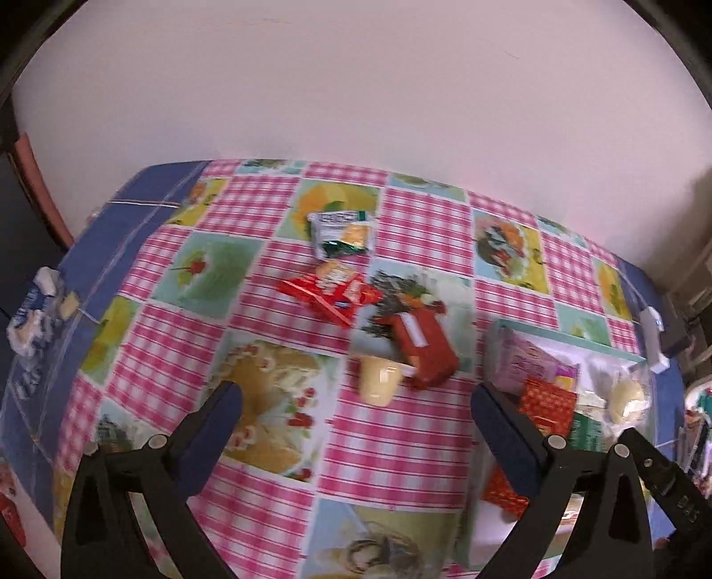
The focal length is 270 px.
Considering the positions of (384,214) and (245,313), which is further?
(384,214)

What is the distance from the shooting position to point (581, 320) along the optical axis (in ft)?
0.900

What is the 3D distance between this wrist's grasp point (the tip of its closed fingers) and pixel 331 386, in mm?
102

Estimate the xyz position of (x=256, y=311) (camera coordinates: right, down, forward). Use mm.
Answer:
(-98, 6, 259)

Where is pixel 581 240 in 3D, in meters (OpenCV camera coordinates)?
(0.395, -0.114, 0.344)

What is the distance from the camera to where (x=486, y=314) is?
0.890 ft

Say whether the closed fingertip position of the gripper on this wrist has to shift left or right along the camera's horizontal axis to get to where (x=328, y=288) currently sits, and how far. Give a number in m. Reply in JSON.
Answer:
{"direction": "left", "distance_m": 0.021}

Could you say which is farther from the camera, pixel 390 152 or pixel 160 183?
pixel 160 183

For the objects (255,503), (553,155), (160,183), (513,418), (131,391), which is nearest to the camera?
(513,418)

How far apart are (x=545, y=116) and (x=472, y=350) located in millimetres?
338

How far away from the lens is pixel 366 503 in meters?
0.173

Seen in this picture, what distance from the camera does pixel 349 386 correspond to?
0.739 feet

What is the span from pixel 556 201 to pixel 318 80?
16.18 inches

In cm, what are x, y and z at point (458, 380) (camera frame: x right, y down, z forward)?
(9.5, 6.8, 23.2)

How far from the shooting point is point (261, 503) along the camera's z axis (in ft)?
0.543

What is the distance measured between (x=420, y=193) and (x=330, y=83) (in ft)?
0.683

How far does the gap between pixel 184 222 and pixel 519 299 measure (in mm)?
459

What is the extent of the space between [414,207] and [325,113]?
0.194 meters

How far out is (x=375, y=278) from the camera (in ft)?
0.943

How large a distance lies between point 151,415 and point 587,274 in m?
0.599

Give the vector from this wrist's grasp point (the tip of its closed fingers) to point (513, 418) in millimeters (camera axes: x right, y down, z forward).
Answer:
(54, 4, -55)

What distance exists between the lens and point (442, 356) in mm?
219

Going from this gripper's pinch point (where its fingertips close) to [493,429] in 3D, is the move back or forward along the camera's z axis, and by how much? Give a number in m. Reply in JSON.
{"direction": "back", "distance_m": 0.047}

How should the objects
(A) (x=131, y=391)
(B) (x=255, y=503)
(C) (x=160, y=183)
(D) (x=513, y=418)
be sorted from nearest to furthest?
(D) (x=513, y=418) → (B) (x=255, y=503) → (A) (x=131, y=391) → (C) (x=160, y=183)

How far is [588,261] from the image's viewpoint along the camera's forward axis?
12.88 inches

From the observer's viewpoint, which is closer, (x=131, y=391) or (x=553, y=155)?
(x=131, y=391)

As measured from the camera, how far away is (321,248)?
283 mm
